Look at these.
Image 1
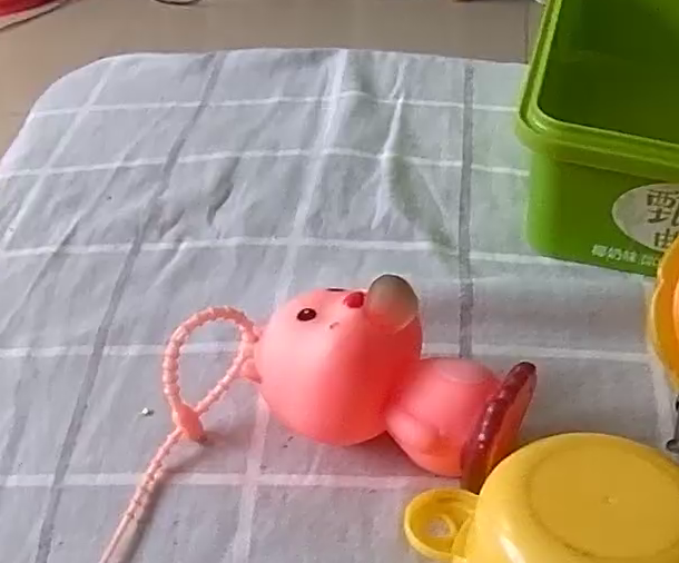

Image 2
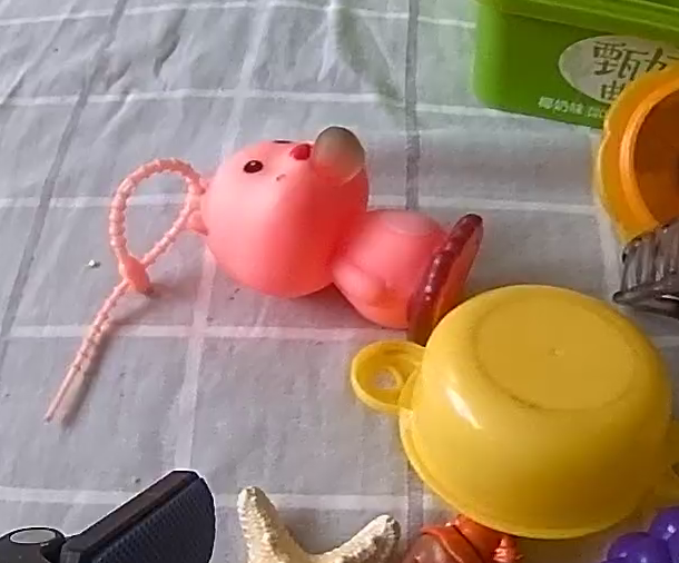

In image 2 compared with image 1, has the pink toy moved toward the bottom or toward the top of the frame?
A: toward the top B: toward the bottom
A: toward the top
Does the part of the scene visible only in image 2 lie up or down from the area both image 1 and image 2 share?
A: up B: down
B: down
